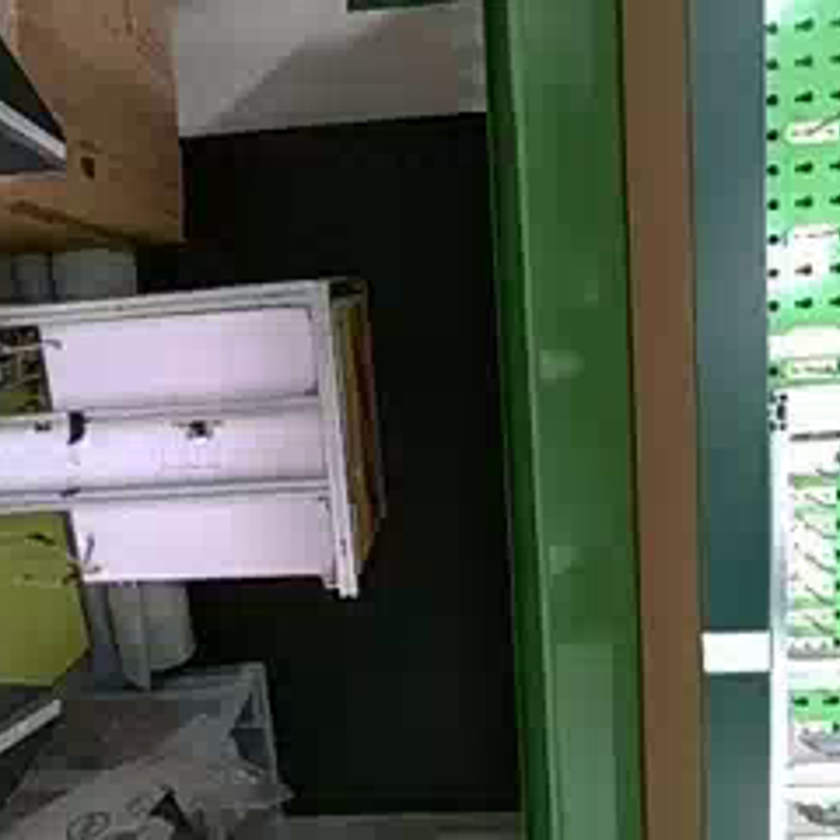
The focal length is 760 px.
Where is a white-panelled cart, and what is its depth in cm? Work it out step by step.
Location: (183, 358)
Edges: (116, 303), (138, 582)
Size in the image = √((138 − 116)² + (582 − 303)²) = 280 px
Physical size ≈ 33.3 cm
Distance from the camera = focal length × physical size ÷ size in the image = 760 × 33.3 ÷ 280 = 90.4 cm
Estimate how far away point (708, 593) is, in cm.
33.0
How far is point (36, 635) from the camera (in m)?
1.07
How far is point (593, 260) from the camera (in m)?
0.44
